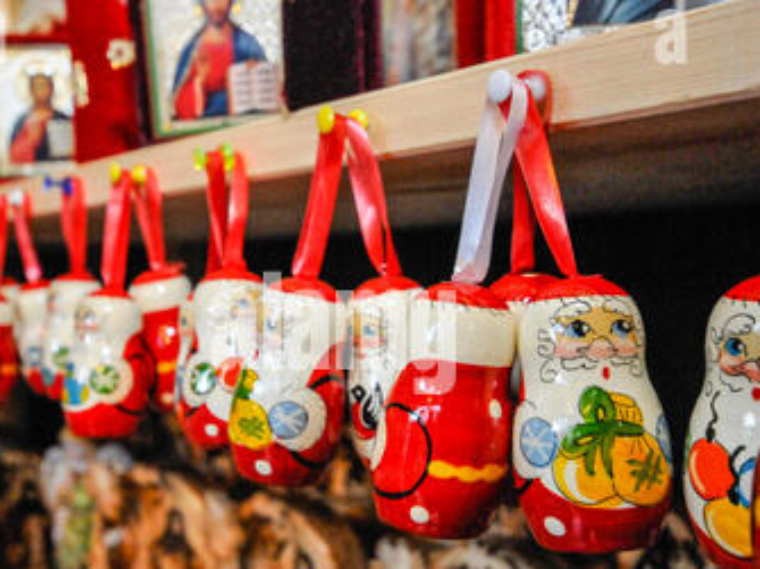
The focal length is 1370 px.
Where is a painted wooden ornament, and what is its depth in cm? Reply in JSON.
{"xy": [457, 366], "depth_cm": 33.8}
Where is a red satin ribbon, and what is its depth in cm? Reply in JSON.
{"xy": [522, 193], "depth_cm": 35.7}
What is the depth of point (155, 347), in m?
0.479
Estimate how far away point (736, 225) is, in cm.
48.1
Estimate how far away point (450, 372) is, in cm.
33.9
